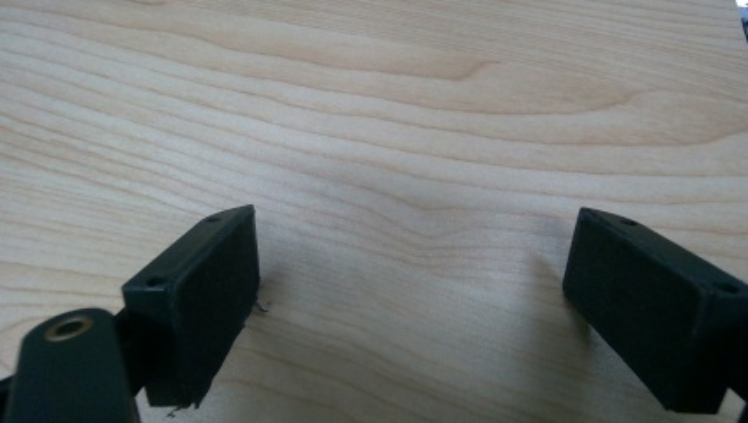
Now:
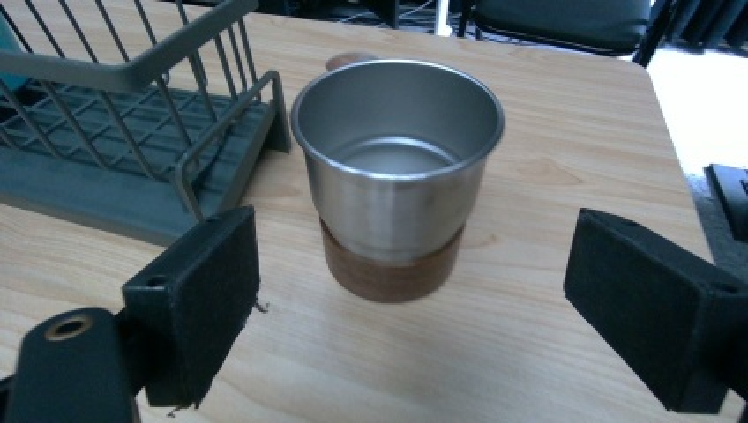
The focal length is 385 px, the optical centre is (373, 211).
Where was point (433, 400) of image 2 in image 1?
[412, 41]
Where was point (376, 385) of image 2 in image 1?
[353, 33]
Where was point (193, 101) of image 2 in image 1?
out of view
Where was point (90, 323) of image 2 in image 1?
on the gripper
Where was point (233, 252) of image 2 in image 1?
on the gripper
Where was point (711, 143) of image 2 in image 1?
out of view
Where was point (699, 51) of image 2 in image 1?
out of view
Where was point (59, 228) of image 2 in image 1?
out of view
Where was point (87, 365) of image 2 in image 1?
on the gripper
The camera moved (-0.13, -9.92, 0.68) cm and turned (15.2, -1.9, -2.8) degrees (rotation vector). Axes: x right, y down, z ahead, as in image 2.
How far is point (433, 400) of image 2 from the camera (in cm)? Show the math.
Match in image 1: (412, 41)
Lens distortion: small
With the camera's turn undone = (412, 41) rotated by (-15.2, 1.9, 2.8) degrees = (427, 154)
Disparity in y = 154 - 400 = -246 px
Pixels from centre = 154 - 211 = -57 px
Depth = (focal length × move down - pixels from centre × move ahead) / disparity = (385 × (-9.92) - (-57) × 0.68) / (-246) = (-3819.2 - (-38.76)) / (-246) = -3780.44 / (-246) = 15.4 cm
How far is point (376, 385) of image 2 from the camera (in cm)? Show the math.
Match in image 1: (353, 33)
Lens distortion: small
With the camera's turn undone = (353, 33) rotated by (-15.2, 1.9, 2.8) degrees = (373, 145)
Disparity in y = 145 - 385 = -240 px
Pixels from centre = 145 - 211 = -66 px
Depth = (focal length × move down - pixels from centre × move ahead) / disparity = (385 × (-9.92) - (-66) × 0.68) / (-240) = (-3819.2 - (-44.88)) / (-240) = -3774.32 / (-240) = 15.7 cm
